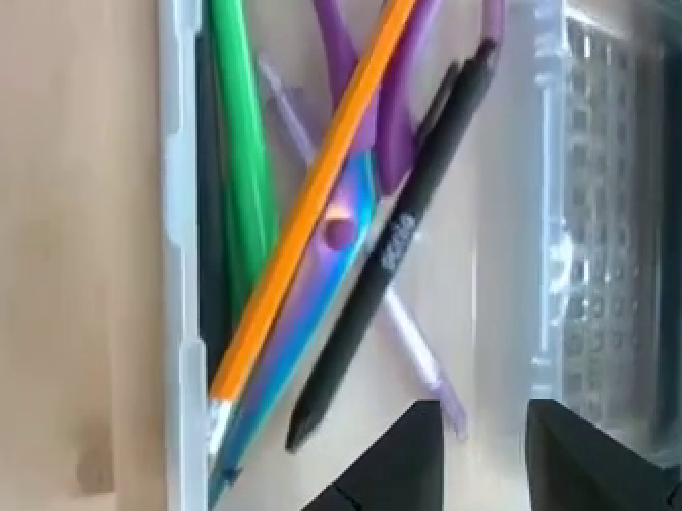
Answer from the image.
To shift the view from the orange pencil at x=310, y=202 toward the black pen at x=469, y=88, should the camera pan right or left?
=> Right.
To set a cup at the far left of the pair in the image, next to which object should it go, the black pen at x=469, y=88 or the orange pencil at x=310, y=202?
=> The orange pencil.
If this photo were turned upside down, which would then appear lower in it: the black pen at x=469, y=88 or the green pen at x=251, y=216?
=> The black pen.
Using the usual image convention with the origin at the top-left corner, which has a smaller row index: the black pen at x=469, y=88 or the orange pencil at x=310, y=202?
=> The black pen.
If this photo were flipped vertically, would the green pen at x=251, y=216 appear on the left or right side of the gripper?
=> Left.
